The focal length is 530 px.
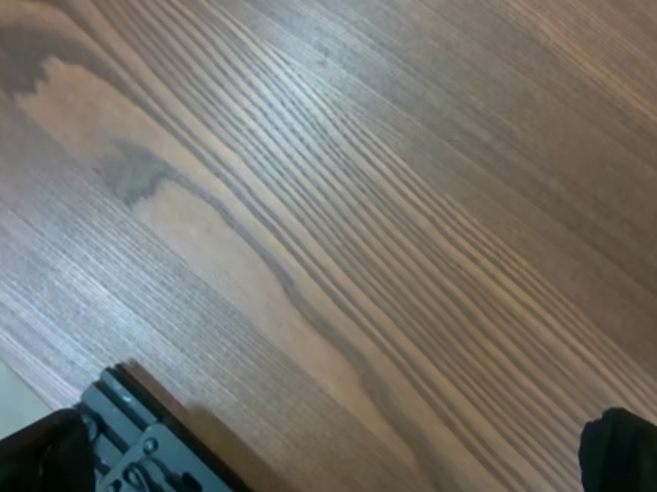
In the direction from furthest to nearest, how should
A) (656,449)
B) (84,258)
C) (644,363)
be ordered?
(84,258) > (644,363) > (656,449)

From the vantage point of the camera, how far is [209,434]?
1.166 ft

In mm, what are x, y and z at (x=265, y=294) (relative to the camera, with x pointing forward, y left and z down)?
(357, 42, 33)

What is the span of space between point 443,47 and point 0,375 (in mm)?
385

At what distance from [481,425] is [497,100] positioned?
0.214 metres

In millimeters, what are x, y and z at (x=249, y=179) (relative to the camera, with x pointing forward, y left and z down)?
(364, 54, -45)

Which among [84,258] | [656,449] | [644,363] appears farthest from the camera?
[84,258]

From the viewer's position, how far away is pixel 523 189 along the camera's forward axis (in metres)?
0.341

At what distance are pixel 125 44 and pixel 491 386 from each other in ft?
1.145

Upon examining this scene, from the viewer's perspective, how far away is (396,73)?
35.6 cm

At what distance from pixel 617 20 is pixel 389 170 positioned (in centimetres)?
18.1

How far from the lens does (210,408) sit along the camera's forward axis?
0.357 m

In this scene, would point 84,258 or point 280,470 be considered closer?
point 280,470

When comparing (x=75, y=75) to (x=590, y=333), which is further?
(x=75, y=75)

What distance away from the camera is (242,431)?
353 millimetres

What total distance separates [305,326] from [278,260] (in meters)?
0.048

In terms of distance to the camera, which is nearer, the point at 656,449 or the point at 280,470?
the point at 656,449

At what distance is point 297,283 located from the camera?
35.5cm

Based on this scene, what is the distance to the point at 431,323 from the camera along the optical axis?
342mm

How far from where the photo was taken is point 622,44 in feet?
1.112

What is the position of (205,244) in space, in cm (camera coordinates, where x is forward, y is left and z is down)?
(36.5, 8.4, -0.1)

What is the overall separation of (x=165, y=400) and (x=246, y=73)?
0.233 m

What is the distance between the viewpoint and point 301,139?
14.21 inches
